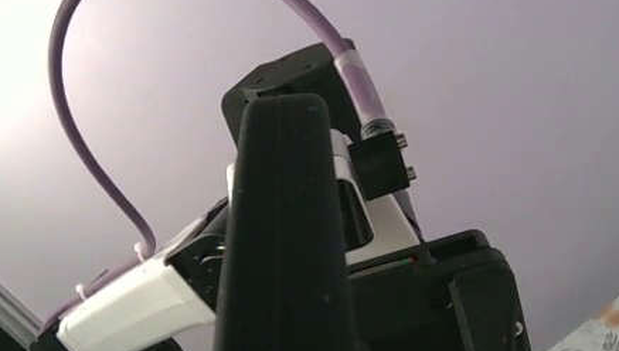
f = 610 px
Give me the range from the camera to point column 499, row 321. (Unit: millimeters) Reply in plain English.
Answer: The distance between the lens and point column 499, row 321 is 203 mm.
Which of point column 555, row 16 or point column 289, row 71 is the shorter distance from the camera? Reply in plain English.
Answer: Between point column 555, row 16 and point column 289, row 71, the one closer to the camera is point column 289, row 71.
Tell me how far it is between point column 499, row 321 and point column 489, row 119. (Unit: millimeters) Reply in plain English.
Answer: Point column 499, row 321 and point column 489, row 119 are 608 mm apart.
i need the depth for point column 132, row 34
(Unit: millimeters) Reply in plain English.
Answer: Along the camera's viewing axis, point column 132, row 34 is 765 mm out.
